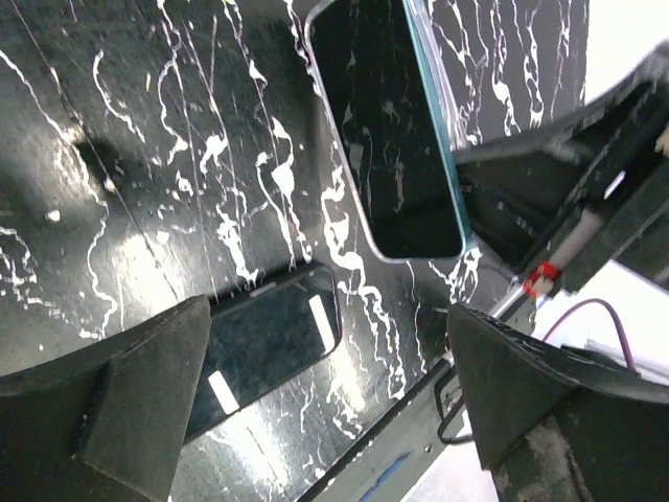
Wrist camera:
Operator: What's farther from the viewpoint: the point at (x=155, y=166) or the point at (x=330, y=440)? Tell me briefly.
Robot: The more distant is the point at (x=330, y=440).
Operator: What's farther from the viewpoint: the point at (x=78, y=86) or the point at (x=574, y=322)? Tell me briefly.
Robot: The more distant is the point at (x=574, y=322).
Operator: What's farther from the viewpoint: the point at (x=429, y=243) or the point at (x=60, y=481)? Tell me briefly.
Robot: The more distant is the point at (x=429, y=243).
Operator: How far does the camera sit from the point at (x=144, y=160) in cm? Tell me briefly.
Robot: Around 19.9cm.
